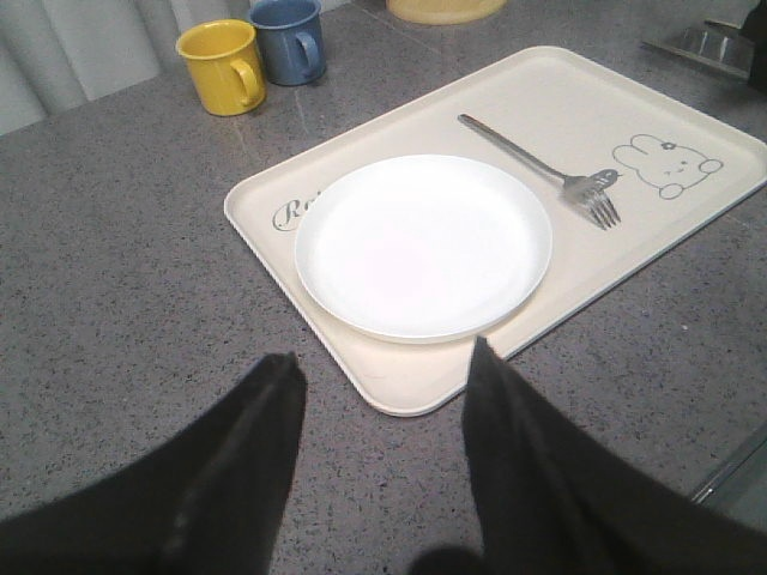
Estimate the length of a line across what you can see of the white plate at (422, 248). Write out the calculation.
Real size ≈ 18.1 cm
Edge pixels: (295, 248), (550, 248)
Apparent size = 550 - 295 = 255 px
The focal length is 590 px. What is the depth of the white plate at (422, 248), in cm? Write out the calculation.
Depth = focal length * real size / apparent size = 590 * 18.1 / 255 = 41.9 cm
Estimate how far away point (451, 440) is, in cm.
33.6
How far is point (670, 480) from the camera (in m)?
0.309
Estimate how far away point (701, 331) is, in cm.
36.8
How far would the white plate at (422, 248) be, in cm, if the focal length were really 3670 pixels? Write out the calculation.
Depth = focal length * real size / apparent size = 3670 * 18.1 / 255 = 260.5 cm
